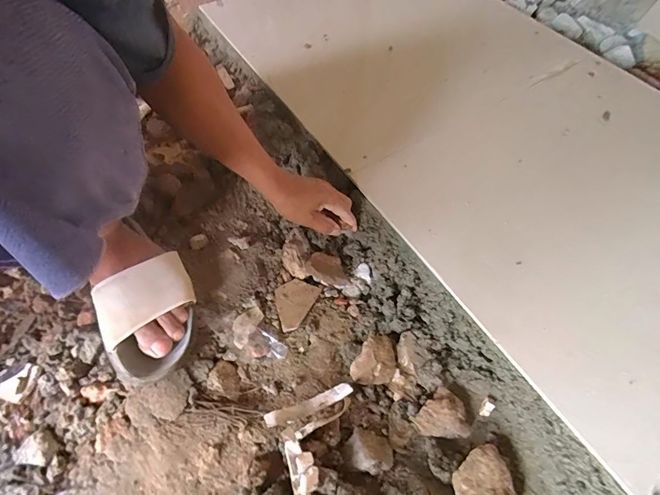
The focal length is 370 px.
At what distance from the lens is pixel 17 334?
0.49 m

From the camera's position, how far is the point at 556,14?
967 mm

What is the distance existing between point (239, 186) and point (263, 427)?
0.36 meters

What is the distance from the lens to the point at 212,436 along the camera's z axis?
415 mm

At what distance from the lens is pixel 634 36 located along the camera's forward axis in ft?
2.93

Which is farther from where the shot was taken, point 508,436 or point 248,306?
point 248,306

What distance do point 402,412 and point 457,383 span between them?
79 mm

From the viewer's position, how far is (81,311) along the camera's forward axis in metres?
0.49

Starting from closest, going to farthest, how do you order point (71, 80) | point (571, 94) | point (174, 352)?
point (71, 80)
point (174, 352)
point (571, 94)

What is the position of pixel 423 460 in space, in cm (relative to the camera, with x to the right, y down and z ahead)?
(10.6, 24.1, 41.5)

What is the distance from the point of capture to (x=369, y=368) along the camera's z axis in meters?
0.45

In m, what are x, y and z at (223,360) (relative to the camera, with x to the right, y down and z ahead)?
(-0.135, 0.144, 0.466)

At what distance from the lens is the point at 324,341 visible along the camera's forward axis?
486 mm

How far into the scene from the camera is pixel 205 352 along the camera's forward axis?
1.551 feet

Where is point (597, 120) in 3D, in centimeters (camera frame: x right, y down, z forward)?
(47.8, -22.7, 65.3)

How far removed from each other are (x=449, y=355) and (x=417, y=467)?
134 mm

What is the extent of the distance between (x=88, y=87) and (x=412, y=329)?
1.406 ft

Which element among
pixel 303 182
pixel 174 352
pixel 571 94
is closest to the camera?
pixel 174 352

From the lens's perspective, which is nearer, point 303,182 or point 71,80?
point 71,80

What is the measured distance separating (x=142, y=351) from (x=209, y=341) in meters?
0.08

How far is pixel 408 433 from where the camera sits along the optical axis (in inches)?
16.98

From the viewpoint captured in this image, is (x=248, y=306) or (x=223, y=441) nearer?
(x=223, y=441)

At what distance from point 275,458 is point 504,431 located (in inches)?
10.46
